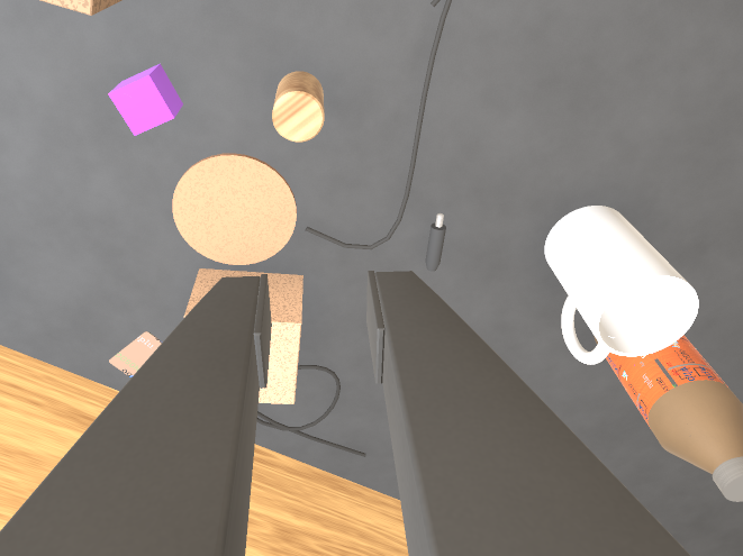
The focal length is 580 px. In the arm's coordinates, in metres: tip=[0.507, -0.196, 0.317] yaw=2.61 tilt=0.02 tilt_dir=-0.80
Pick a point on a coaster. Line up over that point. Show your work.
Coaster: pixel (234, 209)
Where the gripper would land: (316, 15)
Gap right in the image ~ -0.068 m
Gap up in the image ~ -0.140 m
Image right, in the arm's axes = (cos(yaw), sin(yaw)) = (cos(2.61), sin(2.61)) = (-0.862, 0.507)
Image up, in the arm's axes = (-sin(yaw), cos(yaw)) = (-0.507, -0.862)
Move = gap right * image right + gap up * image up = -0.068 * (-0.862, 0.507) + (-0.140) * (-0.507, -0.862) = (0.130, 0.086) m
New position = tip + move = (0.507, -0.196) + (0.130, 0.086) = (0.637, -0.110) m
Distance to move = sqrt(0.130**2 + 0.086**2) = 0.156 m
Lined up before the move (within 0.02 m)? 0.156 >= 0.02, so no
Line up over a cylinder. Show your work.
Cylinder: pixel (298, 107)
Where the gripper would land: (316, 15)
Gap right in the image ~ -0.013 m
Gap up in the image ~ -0.045 m
Image right, in the arm's axes = (cos(yaw), sin(yaw)) = (cos(2.61), sin(2.61)) = (-0.862, 0.507)
Image up, in the arm's axes = (-sin(yaw), cos(yaw)) = (-0.507, -0.862)
Move = gap right * image right + gap up * image up = -0.013 * (-0.862, 0.507) + (-0.045) * (-0.507, -0.862) = (0.034, 0.032) m
New position = tip + move = (0.507, -0.196) + (0.034, 0.032) = (0.541, -0.164) m
Distance to move = sqrt(0.034**2 + 0.032**2) = 0.047 m
Lined up before the move (within 0.02 m)? 0.047 >= 0.02, so no
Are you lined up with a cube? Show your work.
Cube: pixel (146, 99)
Where the gripper would land: (316, 15)
Gap right in the image ~ -0.113 m
Gap up in the image ~ -0.045 m
Image right, in the arm's axes = (cos(yaw), sin(yaw)) = (cos(2.61), sin(2.61)) = (-0.862, 0.507)
Image up, in the arm's axes = (-sin(yaw), cos(yaw)) = (-0.507, -0.862)
Move = gap right * image right + gap up * image up = -0.113 * (-0.862, 0.507) + (-0.045) * (-0.507, -0.862) = (0.120, -0.019) m
New position = tip + move = (0.507, -0.196) + (0.120, -0.019) = (0.627, -0.215) m
Distance to move = sqrt(0.120**2 + (-0.019)**2) = 0.121 m
Lined up (within 0.02 m)? 0.121 >= 0.02, so no
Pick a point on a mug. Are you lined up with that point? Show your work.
Mug: pixel (608, 267)
Where the gripper would land: (316, 15)
Gap right in the image ~ 0.197 m
Gap up in the image ~ -0.153 m
Image right, in the arm's axes = (cos(yaw), sin(yaw)) = (cos(2.61), sin(2.61)) = (-0.862, 0.507)
Image up, in the arm's axes = (-sin(yaw), cos(yaw)) = (-0.507, -0.862)
Move = gap right * image right + gap up * image up = 0.197 * (-0.862, 0.507) + (-0.153) * (-0.507, -0.862) = (-0.092, 0.232) m
New position = tip + move = (0.507, -0.196) + (-0.092, 0.232) = (0.415, 0.036) m
Distance to move = sqrt((-0.092)**2 + 0.232**2) = 0.250 m
Lined up (within 0.02 m)? 0.250 >= 0.02, so no
